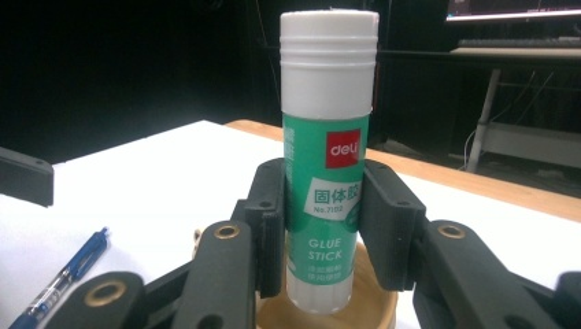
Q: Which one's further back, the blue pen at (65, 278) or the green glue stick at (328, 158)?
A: The blue pen is more distant.
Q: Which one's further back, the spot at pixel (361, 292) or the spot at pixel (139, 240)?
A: The spot at pixel (139, 240) is the more distant one.
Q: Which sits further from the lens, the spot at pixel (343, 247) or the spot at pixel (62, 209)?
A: the spot at pixel (62, 209)
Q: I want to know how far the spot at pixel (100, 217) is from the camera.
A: About 305 mm.
